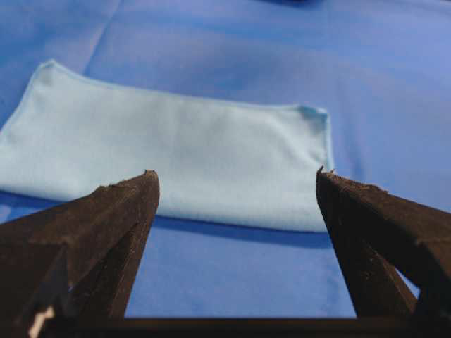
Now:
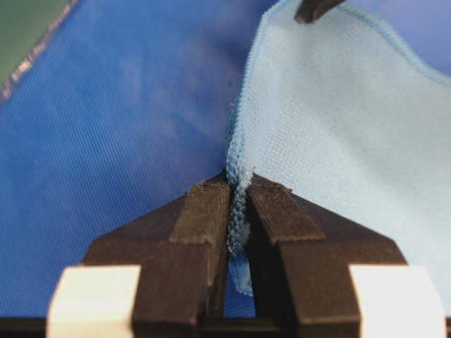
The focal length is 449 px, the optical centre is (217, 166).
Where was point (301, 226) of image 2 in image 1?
out of view
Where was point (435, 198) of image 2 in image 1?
[110, 134]
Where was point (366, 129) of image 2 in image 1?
[73, 109]
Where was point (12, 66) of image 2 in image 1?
out of view
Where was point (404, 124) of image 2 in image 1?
[95, 106]
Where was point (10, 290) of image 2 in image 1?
out of view
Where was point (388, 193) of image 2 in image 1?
[86, 134]
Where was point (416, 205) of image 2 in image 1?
[100, 138]
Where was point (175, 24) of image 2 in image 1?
out of view
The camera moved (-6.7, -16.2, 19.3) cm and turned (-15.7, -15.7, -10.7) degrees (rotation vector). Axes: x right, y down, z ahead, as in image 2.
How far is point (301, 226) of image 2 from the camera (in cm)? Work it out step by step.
Same point in image 1: out of view, so can't triangulate
Estimated depth ≈ 9.2 cm
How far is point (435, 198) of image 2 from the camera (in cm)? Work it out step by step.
Same point in image 1: (110, 134)
Lens distortion: small
With the camera's turn undone = (110, 134) rotated by (15.7, 15.7, 10.7) degrees = (252, -2)
Disparity in y = -2 - 198 = -200 px
Pixels from centre = -2 - 166 = -168 px
Depth = (focal length * move down - pixels from centre * move ahead) / disparity = (449 * (-16.2) - (-168) * 19.3) / (-200) = (-7273.8 - (-3242.4)) / (-200) = -4031.4 / (-200) = 20.2 cm
